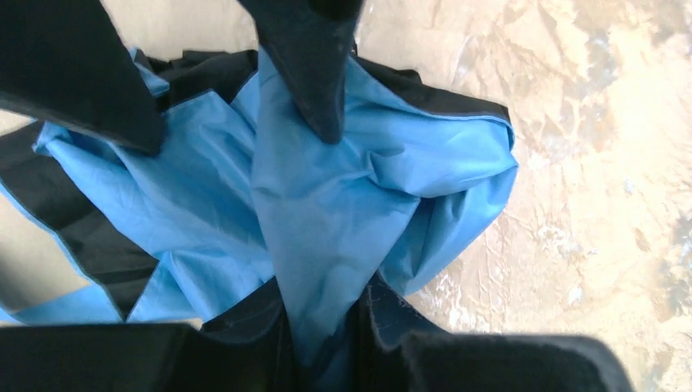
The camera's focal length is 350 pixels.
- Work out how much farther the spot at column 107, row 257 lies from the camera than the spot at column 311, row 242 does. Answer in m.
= 0.066
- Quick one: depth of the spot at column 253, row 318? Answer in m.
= 0.077
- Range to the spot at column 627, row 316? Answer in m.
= 0.192
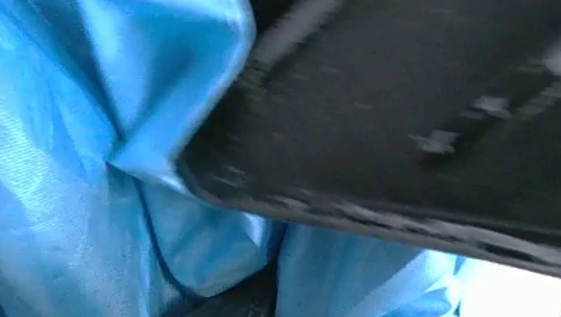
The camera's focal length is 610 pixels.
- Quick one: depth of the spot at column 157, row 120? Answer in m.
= 0.098
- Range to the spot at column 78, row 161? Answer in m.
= 0.099
